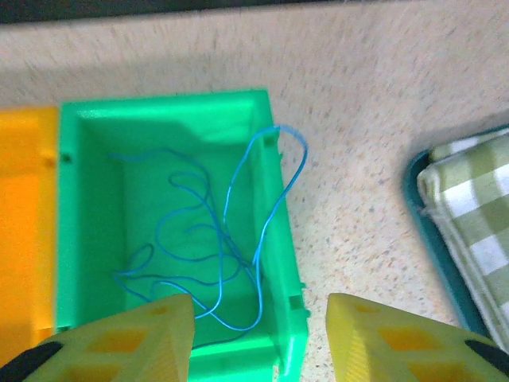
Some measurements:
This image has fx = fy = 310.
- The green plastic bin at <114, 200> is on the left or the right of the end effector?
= left
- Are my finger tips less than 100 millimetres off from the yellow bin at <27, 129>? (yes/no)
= No.
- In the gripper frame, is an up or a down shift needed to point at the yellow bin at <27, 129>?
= up
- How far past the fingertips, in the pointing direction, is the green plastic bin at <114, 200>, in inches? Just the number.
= 4.8
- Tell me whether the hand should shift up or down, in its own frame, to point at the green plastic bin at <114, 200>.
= down
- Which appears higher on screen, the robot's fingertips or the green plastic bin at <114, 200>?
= The green plastic bin at <114, 200>.
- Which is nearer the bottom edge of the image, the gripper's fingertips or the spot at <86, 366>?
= The spot at <86, 366>.
